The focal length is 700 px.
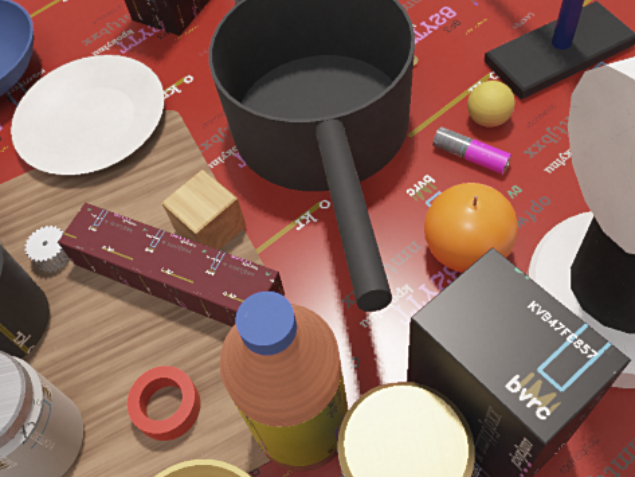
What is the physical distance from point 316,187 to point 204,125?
136 millimetres

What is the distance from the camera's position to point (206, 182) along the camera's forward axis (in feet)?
1.86

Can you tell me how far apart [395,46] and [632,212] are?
0.32 m

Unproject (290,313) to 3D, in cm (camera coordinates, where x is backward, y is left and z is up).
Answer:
(-35.3, 1.4, -3.8)

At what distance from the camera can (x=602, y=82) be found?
1.156ft

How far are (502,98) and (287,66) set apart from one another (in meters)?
0.21

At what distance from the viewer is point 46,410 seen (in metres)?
0.45

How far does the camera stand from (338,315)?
54.7 centimetres

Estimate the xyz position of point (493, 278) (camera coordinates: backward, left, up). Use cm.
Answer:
(-38.3, -9.5, -2.2)

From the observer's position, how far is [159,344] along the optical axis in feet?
1.79

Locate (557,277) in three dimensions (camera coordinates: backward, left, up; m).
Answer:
(-0.509, -0.172, -0.028)

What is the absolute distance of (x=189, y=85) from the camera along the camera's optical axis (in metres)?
0.69

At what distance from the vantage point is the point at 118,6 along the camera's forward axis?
765mm

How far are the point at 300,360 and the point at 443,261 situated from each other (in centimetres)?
19.7

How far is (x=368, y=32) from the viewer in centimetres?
64.6

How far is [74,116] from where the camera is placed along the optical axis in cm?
67.5

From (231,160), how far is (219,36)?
0.361 ft
